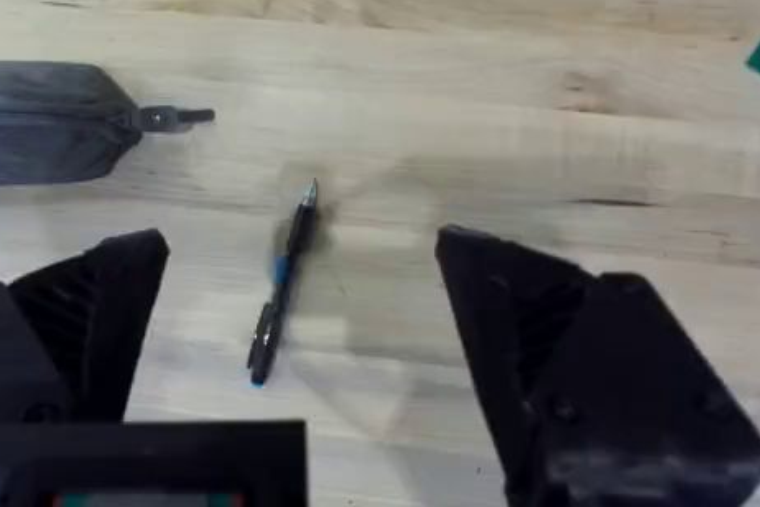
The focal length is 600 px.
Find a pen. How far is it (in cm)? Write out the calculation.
Location: (273, 315)
Edges: (252, 383), (315, 182)
Apparent size = √((315 − 252)² + (383 − 182)²) = 211 px
Real size ≈ 14.4 cm
Depth = focal length × real size / apparent size = 600 × 14.4 / 211 = 40.9 cm
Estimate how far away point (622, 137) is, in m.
0.395
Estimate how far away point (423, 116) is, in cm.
40.7
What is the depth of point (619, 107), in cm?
39.5
